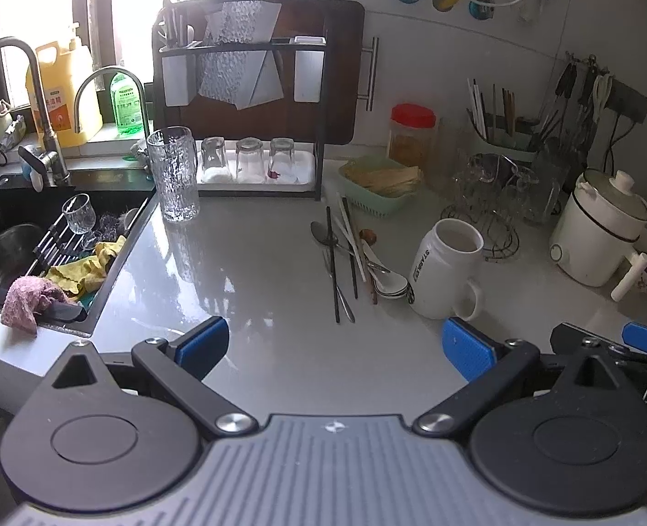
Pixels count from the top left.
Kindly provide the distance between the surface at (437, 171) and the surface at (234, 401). 60.1 centimetres
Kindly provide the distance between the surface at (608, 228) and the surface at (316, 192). 55.7 centimetres
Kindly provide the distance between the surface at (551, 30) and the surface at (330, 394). 85.2 centimetres
